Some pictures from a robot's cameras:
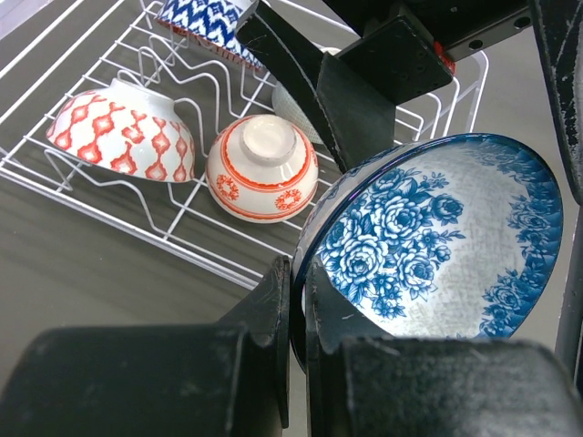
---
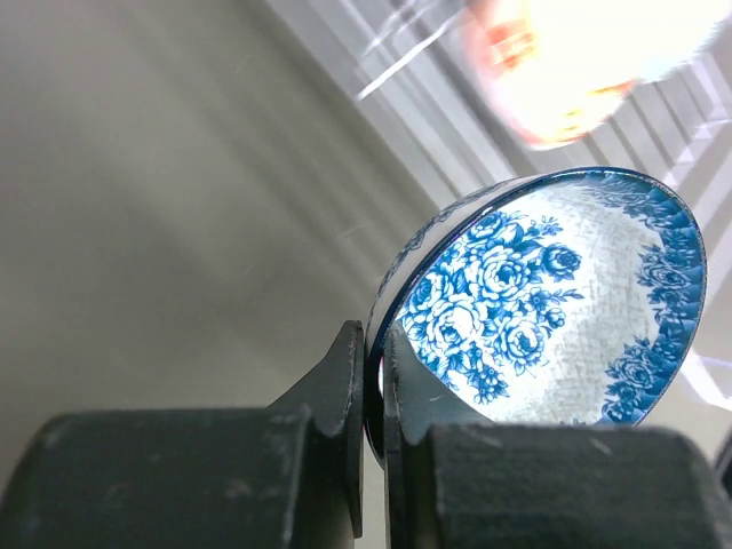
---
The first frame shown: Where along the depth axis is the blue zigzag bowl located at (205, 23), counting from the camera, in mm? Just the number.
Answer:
313
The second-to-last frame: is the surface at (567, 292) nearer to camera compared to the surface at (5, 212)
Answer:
no
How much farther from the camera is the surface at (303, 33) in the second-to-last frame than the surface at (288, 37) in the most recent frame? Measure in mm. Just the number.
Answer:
227
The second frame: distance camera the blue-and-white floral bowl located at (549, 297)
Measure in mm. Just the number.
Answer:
170
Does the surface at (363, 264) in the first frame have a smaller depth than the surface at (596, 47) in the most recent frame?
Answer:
yes
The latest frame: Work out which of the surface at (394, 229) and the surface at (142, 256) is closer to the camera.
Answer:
surface at (142, 256)
